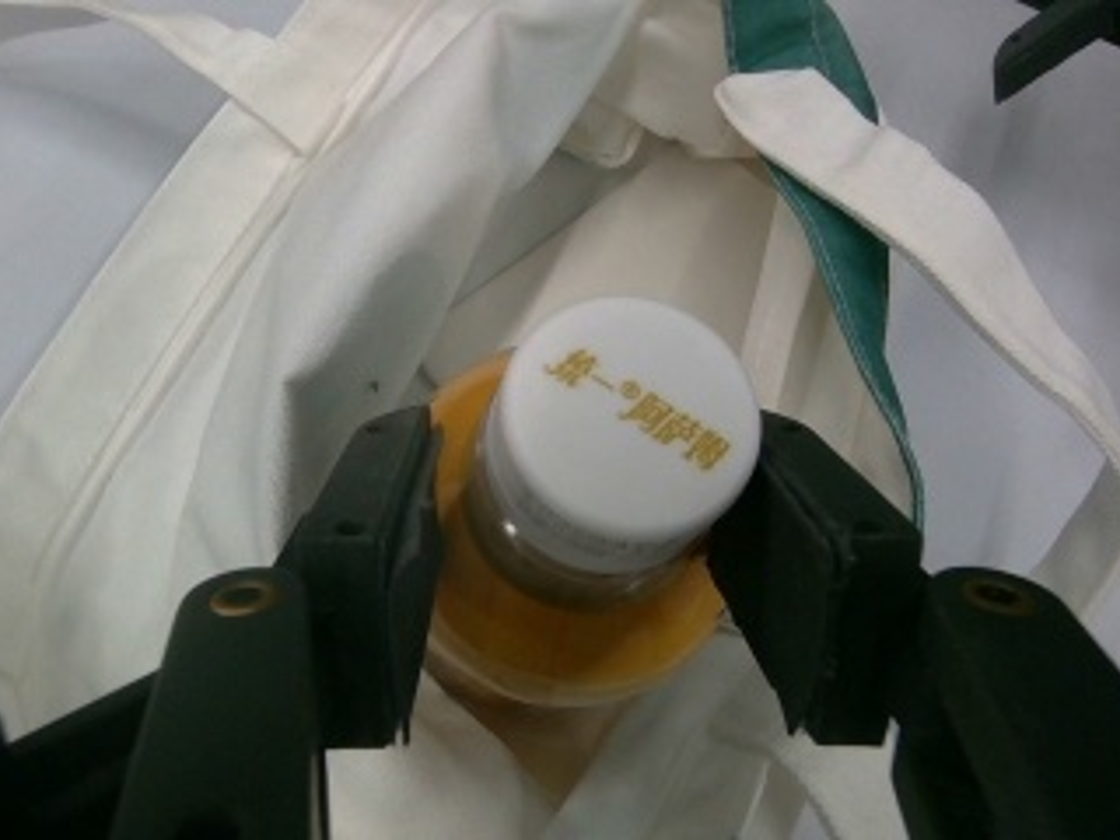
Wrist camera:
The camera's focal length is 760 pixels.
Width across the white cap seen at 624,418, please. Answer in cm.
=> 2.6
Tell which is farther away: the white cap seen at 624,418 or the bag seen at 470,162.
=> bag
